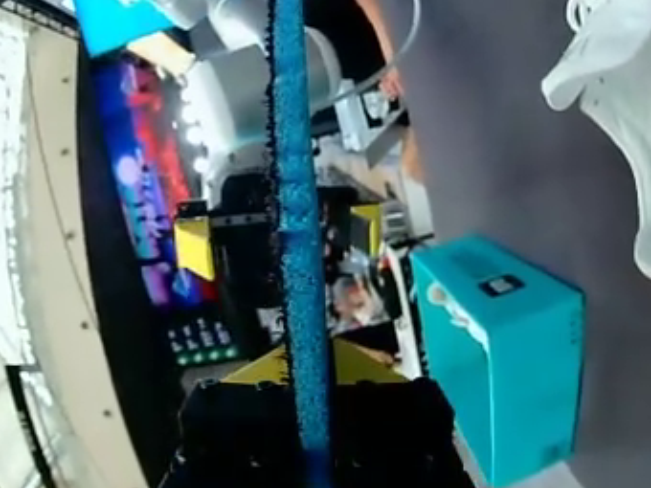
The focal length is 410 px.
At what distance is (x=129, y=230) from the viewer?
227.74 inches

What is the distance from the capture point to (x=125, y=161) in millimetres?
5564

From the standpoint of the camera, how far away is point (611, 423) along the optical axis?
0.38 meters

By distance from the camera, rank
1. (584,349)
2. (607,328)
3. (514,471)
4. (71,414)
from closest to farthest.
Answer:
(607,328)
(584,349)
(514,471)
(71,414)

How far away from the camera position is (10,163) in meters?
4.18

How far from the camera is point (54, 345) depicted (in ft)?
15.53

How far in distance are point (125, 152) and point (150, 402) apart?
3.95 m

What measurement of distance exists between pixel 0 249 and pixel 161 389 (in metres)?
3.36

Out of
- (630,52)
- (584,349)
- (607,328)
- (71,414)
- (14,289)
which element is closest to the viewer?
(630,52)

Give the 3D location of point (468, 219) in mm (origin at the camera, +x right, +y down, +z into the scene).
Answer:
(286, -45, 780)

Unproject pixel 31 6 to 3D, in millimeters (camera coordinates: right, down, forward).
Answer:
(-3973, -2985, 3634)

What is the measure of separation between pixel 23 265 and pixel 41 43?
10.580 feet

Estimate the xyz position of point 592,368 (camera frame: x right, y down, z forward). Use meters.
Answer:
(0.340, 0.174, 0.424)

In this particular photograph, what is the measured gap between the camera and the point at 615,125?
19.8 cm

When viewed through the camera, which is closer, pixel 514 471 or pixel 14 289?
pixel 514 471

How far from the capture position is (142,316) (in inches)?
232.68

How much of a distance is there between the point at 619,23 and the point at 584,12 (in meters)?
0.07

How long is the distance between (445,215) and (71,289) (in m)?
5.49

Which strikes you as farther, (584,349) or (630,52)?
(584,349)

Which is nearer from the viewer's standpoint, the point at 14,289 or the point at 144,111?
the point at 14,289

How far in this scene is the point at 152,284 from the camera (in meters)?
5.97

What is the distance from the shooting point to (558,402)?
1.511 ft

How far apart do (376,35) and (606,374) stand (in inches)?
52.41
